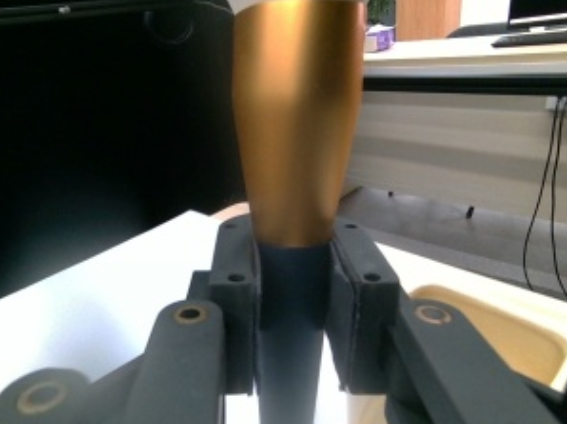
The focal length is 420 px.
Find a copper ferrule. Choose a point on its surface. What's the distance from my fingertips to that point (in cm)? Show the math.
Where the fingertips would meet: pixel (284, 247), depth ≈ 11.2 cm
Copper ferrule: pixel (299, 37), depth ≈ 7.2 cm
Ahead = object depth − fingertip depth = 7.2 − 11.2 = -4.0 cm
Right of the fingertips ≈ -0.1 cm
Down from the fingertips ≈ -3.9 cm
Straight-line distance = √(ahead² + right² + down²) = √((-4.0)² + (-0.1)² + (-3.9)²) = 5.6 cm
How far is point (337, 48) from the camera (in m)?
0.07
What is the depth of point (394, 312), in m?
0.07
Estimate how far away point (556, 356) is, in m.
0.18
